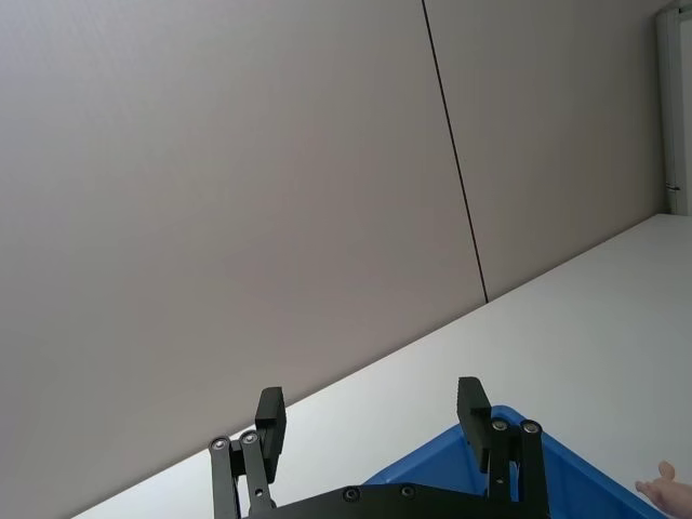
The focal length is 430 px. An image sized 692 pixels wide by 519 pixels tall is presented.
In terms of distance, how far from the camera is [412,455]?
34.6 cm

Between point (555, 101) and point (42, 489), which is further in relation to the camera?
point (555, 101)

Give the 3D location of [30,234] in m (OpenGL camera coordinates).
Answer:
(-0.328, 0.020, -0.436)

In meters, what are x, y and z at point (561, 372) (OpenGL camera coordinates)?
(0.249, -0.139, -0.494)

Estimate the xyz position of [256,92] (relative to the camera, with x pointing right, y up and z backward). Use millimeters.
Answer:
(-107, 189, -500)

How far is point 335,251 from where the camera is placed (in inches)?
22.57

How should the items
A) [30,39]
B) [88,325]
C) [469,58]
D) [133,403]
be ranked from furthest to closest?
[469,58]
[133,403]
[88,325]
[30,39]

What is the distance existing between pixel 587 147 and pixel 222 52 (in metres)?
0.596

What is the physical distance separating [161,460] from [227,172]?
366mm

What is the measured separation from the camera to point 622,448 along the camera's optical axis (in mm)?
382

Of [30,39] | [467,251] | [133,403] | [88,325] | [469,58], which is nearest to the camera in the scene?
[30,39]

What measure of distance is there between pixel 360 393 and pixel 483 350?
0.174 m

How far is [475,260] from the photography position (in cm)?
66.8

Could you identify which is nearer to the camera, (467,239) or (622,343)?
(622,343)

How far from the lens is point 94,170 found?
1.474 ft

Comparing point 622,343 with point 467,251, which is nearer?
point 622,343

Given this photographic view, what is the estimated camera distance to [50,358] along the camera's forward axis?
46.3 cm

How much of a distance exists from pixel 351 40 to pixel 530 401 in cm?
47.7

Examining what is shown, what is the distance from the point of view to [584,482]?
0.294 meters

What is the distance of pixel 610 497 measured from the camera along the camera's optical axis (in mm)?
276

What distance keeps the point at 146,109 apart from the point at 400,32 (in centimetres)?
33.1

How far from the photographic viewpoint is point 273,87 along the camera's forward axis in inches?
19.92

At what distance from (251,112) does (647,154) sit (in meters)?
0.712
